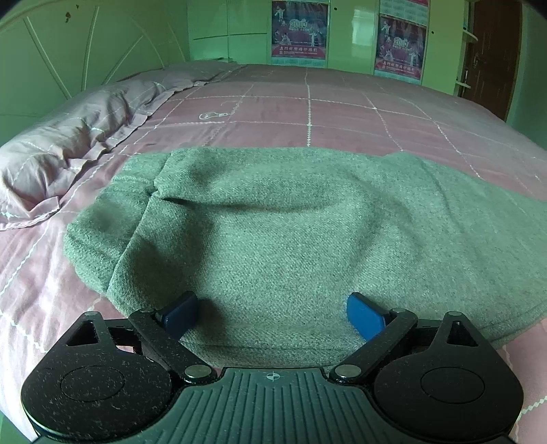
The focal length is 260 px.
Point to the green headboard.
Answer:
(85, 51)

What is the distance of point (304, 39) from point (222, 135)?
64.77 inches

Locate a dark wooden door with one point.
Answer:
(492,57)

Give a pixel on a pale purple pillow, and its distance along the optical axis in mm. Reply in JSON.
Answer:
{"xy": [68, 153], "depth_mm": 301}

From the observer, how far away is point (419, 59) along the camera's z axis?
1376 mm

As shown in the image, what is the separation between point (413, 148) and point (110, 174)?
480 mm

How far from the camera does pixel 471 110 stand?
79.6 centimetres

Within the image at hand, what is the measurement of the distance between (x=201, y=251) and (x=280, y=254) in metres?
0.06

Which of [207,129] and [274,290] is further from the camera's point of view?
[207,129]

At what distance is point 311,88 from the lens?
607 mm

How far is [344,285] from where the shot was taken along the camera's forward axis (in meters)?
0.16

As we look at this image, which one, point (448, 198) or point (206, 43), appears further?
point (206, 43)

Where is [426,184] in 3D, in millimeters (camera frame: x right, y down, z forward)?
(173, -61, 250)

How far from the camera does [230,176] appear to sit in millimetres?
208

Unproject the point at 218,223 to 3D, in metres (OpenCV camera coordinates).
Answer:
(-0.042, -0.011, 0.195)

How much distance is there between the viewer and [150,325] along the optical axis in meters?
0.08

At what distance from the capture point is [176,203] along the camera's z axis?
18.5 centimetres

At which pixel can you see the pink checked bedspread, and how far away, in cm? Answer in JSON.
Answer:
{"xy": [307, 113], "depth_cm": 45.8}

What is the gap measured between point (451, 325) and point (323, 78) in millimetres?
969

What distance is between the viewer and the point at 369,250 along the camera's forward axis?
0.18 metres

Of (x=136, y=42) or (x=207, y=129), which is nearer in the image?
(x=207, y=129)
